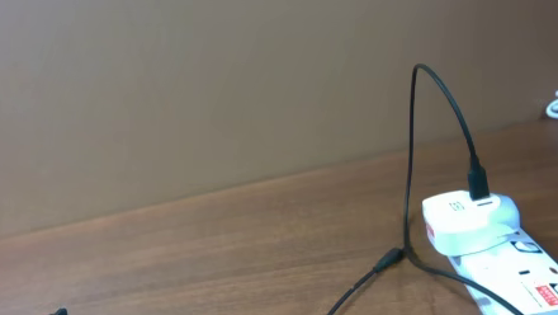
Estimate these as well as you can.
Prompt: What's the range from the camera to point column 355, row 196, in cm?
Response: around 52.3 centimetres

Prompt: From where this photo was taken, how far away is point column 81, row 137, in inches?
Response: around 25.0 inches

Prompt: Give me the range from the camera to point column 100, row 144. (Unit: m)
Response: around 0.638 metres

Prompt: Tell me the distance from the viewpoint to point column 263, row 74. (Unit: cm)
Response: around 58.3 centimetres

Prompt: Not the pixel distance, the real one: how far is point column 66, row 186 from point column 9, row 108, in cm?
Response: around 14.4 centimetres

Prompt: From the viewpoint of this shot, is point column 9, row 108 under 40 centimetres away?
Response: no

